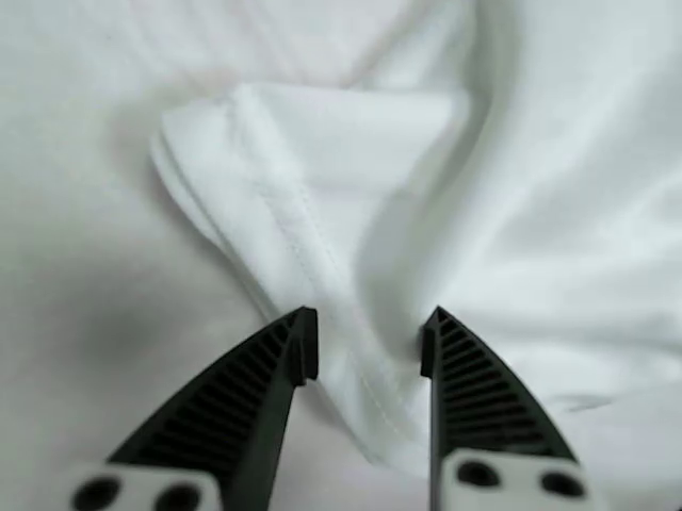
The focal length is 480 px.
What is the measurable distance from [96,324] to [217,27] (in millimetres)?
83

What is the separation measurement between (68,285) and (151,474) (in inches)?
2.89

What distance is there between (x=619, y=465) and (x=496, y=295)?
105 mm

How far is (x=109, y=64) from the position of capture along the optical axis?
0.114m

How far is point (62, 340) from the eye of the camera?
13.0 centimetres

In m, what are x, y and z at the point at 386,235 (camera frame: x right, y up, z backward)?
(0.017, 0.004, -0.141)

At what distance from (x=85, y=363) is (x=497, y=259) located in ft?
0.398

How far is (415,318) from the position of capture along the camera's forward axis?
14.5 cm

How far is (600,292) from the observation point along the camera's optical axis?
15.5 cm

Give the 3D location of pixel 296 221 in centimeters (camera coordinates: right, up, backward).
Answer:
(-0.9, 0.7, -12.8)

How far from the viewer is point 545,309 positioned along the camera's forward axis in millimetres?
154

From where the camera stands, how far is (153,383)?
14.0cm

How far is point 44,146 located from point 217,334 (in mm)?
65

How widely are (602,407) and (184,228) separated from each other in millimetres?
153

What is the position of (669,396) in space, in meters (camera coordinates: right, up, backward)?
(0.122, -0.053, -0.173)

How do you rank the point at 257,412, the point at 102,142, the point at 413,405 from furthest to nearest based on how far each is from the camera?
the point at 413,405, the point at 102,142, the point at 257,412

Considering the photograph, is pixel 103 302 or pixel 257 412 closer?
pixel 257 412

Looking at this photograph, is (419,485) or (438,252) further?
(419,485)

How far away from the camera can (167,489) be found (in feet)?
0.225

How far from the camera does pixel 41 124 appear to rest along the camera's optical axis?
0.378 ft

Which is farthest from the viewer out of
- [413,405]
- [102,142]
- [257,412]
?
[413,405]

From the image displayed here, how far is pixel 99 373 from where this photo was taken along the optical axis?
13.6 cm

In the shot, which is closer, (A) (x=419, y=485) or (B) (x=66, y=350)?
(B) (x=66, y=350)
